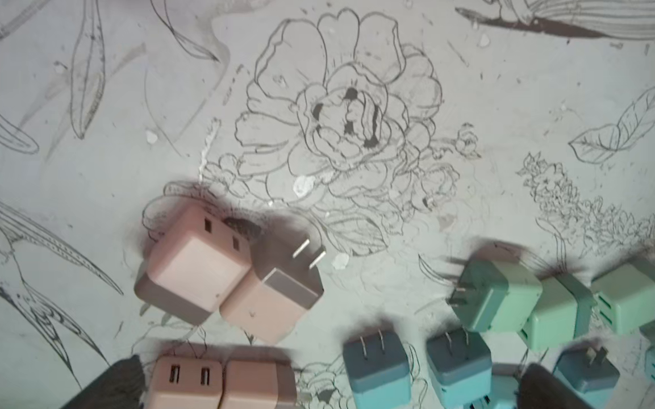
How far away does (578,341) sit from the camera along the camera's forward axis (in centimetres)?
34.6

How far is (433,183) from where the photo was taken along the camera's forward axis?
23.1 centimetres

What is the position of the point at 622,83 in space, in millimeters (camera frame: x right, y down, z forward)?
(180, -70, 226)

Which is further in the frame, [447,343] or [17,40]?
[447,343]

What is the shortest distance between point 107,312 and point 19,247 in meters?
0.06

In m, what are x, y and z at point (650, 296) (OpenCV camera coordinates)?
(0.241, 0.063, 0.290)

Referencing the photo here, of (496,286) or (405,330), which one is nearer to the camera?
(496,286)

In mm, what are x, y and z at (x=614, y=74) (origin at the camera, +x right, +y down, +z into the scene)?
(173, -74, 222)

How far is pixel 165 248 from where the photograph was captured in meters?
0.19

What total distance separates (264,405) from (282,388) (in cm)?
1.4

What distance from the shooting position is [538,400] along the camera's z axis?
9.5 cm

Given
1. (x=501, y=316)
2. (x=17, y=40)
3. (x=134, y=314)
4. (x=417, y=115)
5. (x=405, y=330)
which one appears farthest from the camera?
(x=405, y=330)

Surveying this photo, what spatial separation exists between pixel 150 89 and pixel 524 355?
1.126 feet

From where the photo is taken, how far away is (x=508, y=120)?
22.1 cm

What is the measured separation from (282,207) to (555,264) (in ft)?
0.71

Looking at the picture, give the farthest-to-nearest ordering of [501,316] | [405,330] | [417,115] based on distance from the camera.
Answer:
1. [405,330]
2. [501,316]
3. [417,115]

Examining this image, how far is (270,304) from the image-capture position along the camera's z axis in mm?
211

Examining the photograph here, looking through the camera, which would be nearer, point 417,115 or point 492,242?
point 417,115

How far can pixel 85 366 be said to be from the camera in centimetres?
23.8

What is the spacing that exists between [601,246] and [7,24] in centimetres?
38.0

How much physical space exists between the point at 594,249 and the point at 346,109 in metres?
0.23

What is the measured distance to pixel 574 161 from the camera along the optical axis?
247 millimetres

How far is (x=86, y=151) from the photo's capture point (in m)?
0.18
